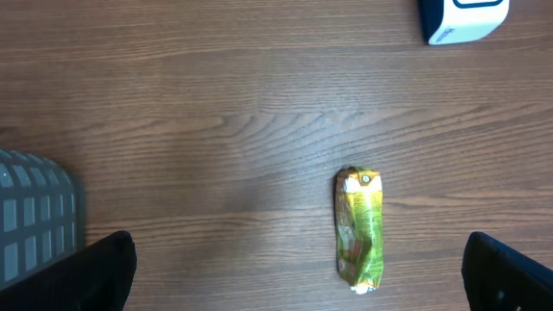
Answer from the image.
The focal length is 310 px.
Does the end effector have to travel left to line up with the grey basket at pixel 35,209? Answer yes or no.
yes
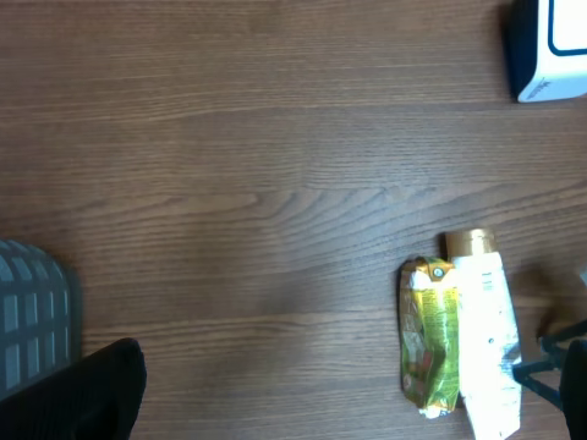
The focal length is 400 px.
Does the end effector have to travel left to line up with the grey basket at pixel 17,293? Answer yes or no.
yes
